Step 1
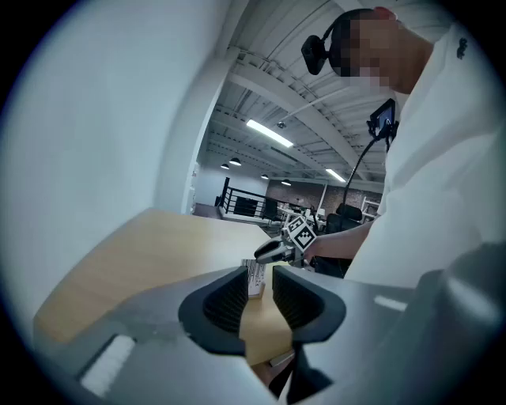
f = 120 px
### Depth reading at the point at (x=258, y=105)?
7.7ft

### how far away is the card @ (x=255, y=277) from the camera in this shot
1.2ft

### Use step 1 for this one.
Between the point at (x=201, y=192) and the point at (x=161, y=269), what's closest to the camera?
the point at (x=161, y=269)

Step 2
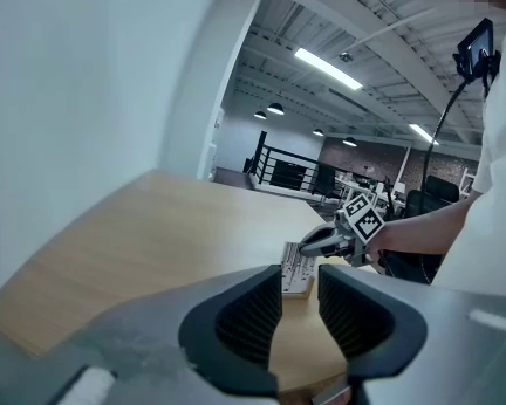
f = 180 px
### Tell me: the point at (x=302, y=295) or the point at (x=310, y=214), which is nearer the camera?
the point at (x=302, y=295)

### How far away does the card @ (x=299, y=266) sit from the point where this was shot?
1.3ft

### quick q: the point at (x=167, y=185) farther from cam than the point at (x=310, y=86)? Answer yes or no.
no

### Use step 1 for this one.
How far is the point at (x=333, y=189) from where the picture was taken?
14.4ft

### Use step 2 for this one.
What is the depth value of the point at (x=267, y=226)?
2.5ft

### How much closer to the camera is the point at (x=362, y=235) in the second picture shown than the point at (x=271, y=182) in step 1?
16.7ft

